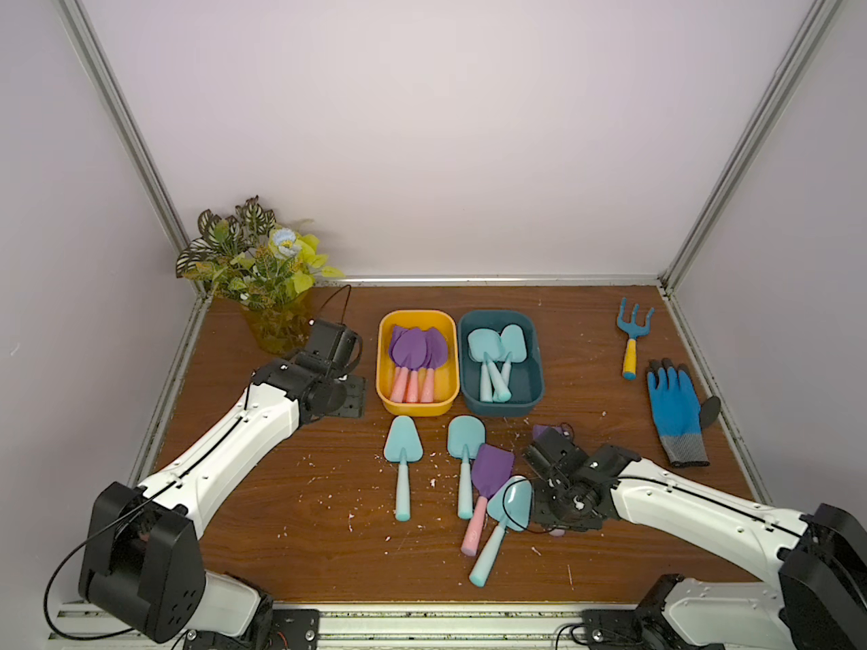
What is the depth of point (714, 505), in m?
0.50
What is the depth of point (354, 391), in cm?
77.0
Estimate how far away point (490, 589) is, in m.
0.79
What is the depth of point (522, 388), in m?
1.02
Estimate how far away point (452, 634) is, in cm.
76.5
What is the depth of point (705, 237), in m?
1.11
